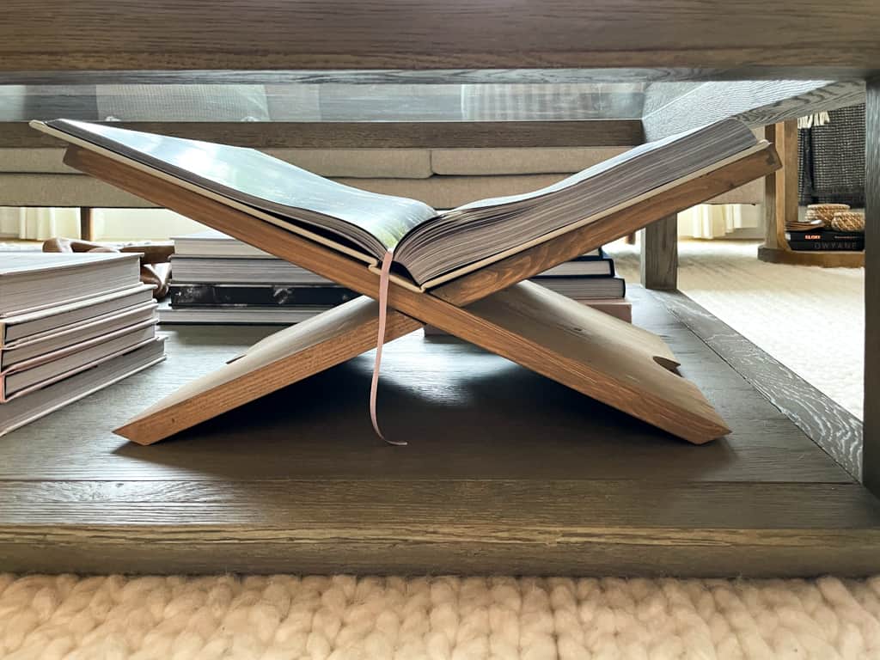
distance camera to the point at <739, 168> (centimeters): 73.5
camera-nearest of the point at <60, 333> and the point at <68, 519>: point at <68, 519>
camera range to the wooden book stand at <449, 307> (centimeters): 76.8
